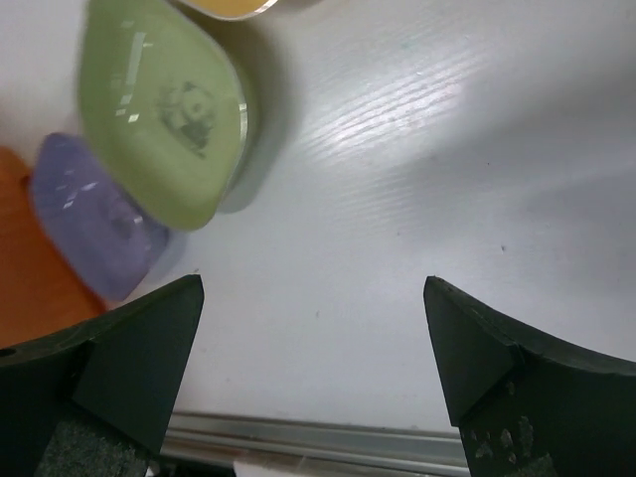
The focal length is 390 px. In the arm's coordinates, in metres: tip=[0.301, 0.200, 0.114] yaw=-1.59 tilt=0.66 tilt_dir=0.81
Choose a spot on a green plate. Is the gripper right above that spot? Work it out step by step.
Green plate: pixel (164, 109)
Spot straight below the gripper: (406, 201)
Offset right in the image ≈ -0.192 m
Offset up in the image ≈ 0.041 m
Image right, in the arm's axes = (cos(yaw), sin(yaw)) = (cos(-1.59), sin(-1.59)) = (-0.019, -1.000)
Image up, in the arm's axes = (-sin(yaw), cos(yaw)) = (1.000, -0.019)
Move = offset right × image right + offset up × image up = -0.192 × (-0.019, -1.000) + 0.041 × (1.000, -0.019) = (0.045, 0.191) m
Target = tip + move = (0.301, 0.200) + (0.045, 0.191) = (0.346, 0.391) m
Length of the move = √(0.045² + 0.191²) = 0.196 m
Lined up (within 0.02 m)? 0.196 ≥ 0.02, so no
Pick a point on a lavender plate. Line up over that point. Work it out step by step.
Lavender plate: pixel (94, 229)
Spot straight below the gripper: (406, 201)
Offset right in the image ≈ -0.321 m
Offset up in the image ≈ -0.083 m
Image right, in the arm's axes = (cos(yaw), sin(yaw)) = (cos(-1.59), sin(-1.59)) = (-0.019, -1.000)
Image up, in the arm's axes = (-sin(yaw), cos(yaw)) = (1.000, -0.019)
Move = offset right × image right + offset up × image up = -0.321 × (-0.019, -1.000) + (-0.083) × (1.000, -0.019) = (-0.077, 0.323) m
Target = tip + move = (0.301, 0.200) + (-0.077, 0.323) = (0.224, 0.523) m
Length of the move = √((-0.077)² + 0.323²) = 0.332 m
Lined up to begin with (within 0.02 m)? 0.332 ≥ 0.02, so no
